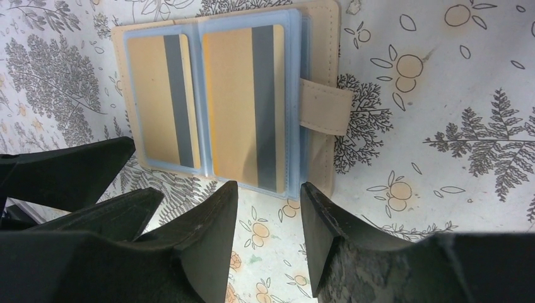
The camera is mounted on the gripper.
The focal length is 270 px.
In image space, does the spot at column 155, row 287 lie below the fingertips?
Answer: Yes.
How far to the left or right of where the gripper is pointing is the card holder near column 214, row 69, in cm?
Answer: From here, 3.1 cm left.
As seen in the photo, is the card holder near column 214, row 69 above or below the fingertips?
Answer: The card holder near column 214, row 69 appears above the fingertips in the photo.
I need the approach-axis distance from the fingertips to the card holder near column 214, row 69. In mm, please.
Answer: Approx. 55 mm.
